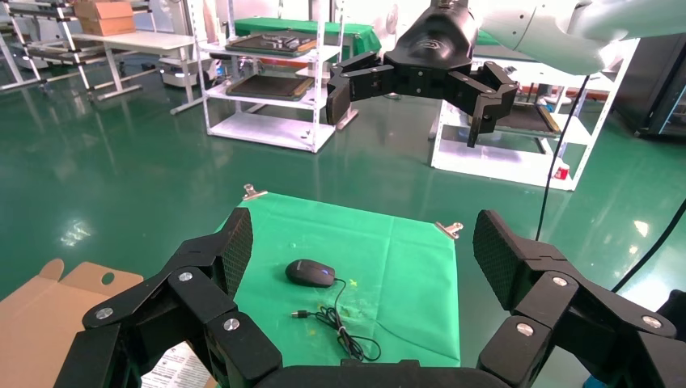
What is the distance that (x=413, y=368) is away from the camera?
0.072 meters

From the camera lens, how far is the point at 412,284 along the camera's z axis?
2.538ft

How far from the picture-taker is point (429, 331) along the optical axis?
26.54 inches

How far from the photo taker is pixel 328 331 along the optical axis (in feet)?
2.157

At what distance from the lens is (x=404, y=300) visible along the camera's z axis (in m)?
0.734

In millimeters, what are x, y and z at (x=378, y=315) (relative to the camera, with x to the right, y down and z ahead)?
(67, 232, 695)

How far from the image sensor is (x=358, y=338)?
0.649 m

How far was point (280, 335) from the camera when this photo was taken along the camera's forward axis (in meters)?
0.645

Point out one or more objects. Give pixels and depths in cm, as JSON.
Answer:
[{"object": "mouse", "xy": [311, 273], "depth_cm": 74.5}]

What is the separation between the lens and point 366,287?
0.756 m
